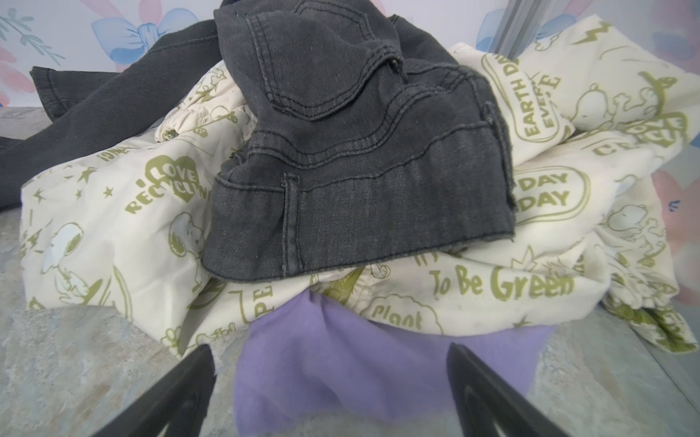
Question: vertically in the picture, does the cream printed fabric at (x=110, y=251) go down or up to reach the cloth at (x=319, y=360)?
A: up B: down
Answer: B

Question: Hey, is the cream printed fabric at (x=110, y=251) off to the left of your fingertips?
A: Yes B: No
Answer: A

Question: Horizontal direction for moving the cream printed fabric at (x=110, y=251) to the cloth at (x=319, y=360)? (left/right)
A: right B: left
Answer: A

